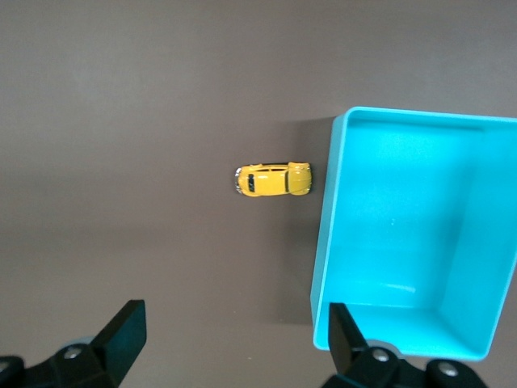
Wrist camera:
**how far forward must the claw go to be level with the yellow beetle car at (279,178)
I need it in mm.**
286 mm.

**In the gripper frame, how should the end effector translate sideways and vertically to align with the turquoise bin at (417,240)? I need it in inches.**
Right: 10.3 in / down: 2.0 in.

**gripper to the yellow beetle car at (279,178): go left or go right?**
Right.

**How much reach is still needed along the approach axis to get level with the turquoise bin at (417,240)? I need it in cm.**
32.3 cm.

